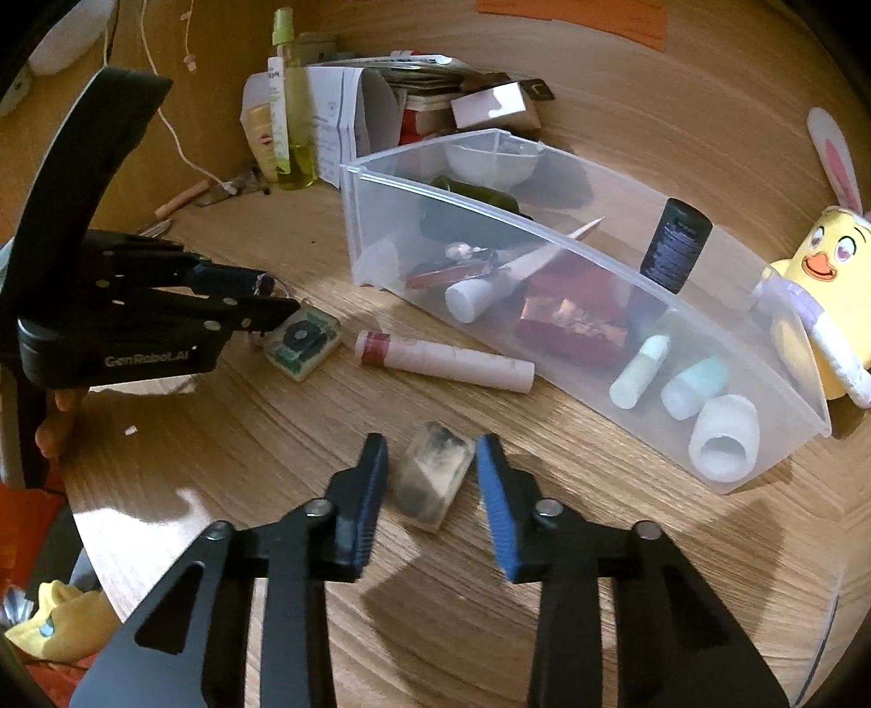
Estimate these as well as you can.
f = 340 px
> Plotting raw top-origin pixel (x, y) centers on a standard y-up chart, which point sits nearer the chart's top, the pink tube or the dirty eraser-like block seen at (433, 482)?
the dirty eraser-like block
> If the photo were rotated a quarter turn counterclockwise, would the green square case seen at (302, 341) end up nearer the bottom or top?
bottom
